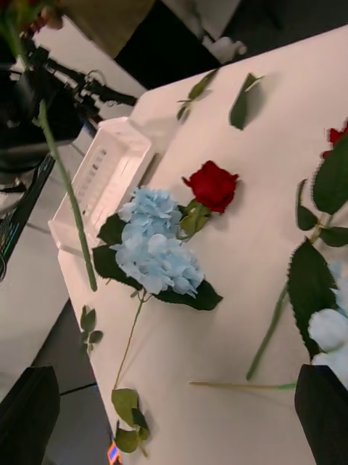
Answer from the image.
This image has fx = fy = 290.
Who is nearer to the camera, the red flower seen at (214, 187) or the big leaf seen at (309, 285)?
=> The big leaf, by the look of it.
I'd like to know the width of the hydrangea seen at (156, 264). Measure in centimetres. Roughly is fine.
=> About 13 cm across.
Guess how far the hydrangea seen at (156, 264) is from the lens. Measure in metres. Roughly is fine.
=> Maybe 0.41 m.
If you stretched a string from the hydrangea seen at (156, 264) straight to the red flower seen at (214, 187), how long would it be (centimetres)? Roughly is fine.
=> It comes to 14 cm.
